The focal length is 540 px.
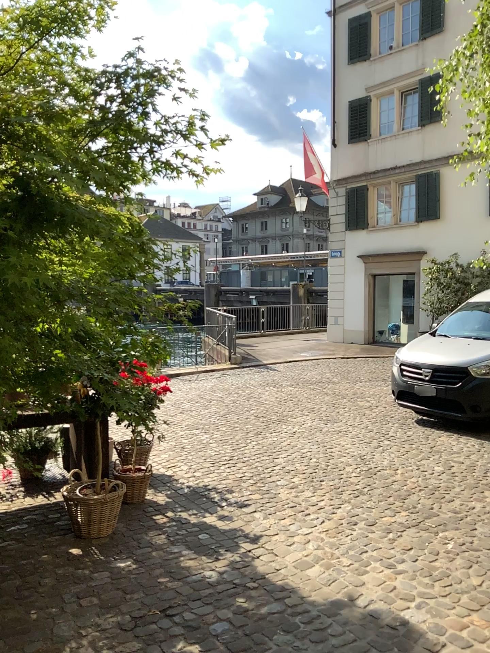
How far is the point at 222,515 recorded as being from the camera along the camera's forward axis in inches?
159

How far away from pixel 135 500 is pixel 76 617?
1637 mm

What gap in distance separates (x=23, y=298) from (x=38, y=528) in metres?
2.24

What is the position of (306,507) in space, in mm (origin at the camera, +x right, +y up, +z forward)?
(456, -1386, 4102)

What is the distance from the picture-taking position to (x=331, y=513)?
3.96 meters

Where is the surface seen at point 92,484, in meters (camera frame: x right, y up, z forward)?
(-1.13, -1.18, 3.98)

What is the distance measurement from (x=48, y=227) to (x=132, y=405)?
1.13 meters

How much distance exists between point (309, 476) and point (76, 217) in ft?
11.7

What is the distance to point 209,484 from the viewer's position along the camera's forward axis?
187 inches

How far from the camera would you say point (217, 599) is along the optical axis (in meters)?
2.79

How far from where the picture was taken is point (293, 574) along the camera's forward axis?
307cm

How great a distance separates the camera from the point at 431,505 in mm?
4043

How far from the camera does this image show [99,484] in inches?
154

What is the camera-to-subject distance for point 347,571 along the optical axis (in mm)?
3072

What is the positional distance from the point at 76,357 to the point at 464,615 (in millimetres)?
2238

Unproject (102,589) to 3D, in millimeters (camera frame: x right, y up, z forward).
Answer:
(-773, -1422, 2910)

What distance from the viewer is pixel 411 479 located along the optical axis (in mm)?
4582
